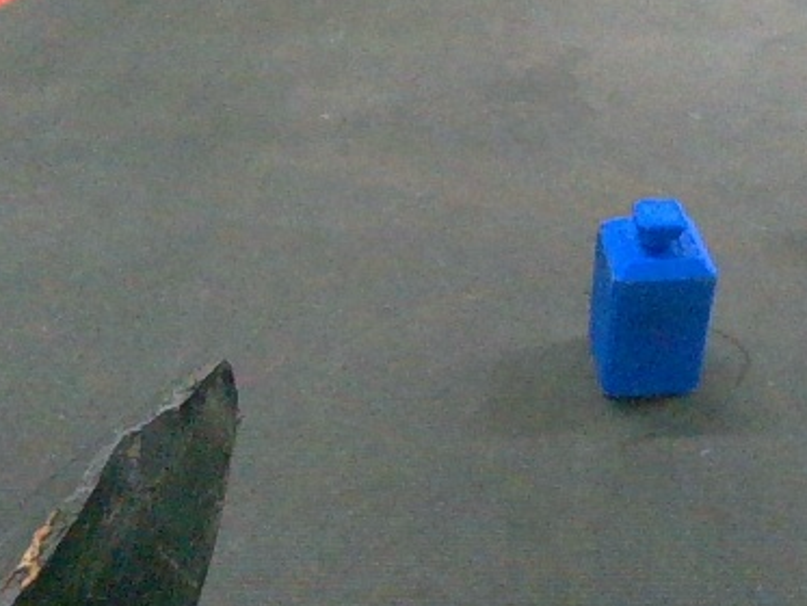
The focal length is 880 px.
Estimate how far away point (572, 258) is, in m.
0.509
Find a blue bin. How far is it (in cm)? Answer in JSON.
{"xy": [656, 271], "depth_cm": 37.6}
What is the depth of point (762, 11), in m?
0.913
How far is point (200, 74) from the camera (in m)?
0.735
